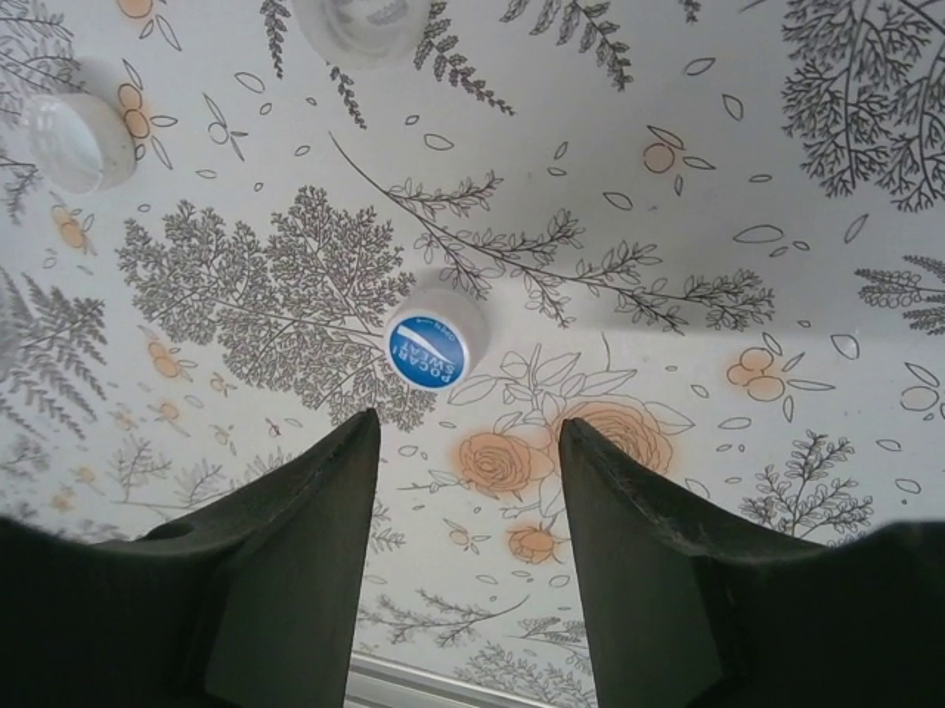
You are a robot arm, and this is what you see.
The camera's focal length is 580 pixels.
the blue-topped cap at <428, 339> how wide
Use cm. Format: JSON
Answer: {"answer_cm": 3.1}
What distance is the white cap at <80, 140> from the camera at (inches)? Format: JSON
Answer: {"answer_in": 7.2}
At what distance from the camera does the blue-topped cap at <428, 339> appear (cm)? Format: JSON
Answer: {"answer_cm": 17.3}
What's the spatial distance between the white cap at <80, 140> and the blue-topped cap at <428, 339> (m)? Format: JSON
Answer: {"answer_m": 0.130}
